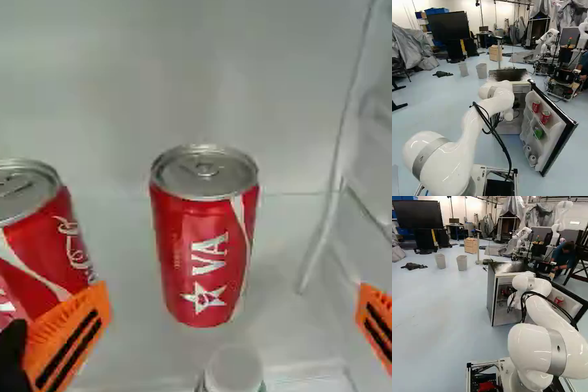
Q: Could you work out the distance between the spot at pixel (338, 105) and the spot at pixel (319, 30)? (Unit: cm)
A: 7.2 cm
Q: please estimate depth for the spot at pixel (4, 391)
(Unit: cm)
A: 10.8 cm
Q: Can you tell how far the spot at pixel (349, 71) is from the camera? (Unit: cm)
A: 29.0 cm
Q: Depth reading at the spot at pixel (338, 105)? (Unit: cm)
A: 30.7 cm
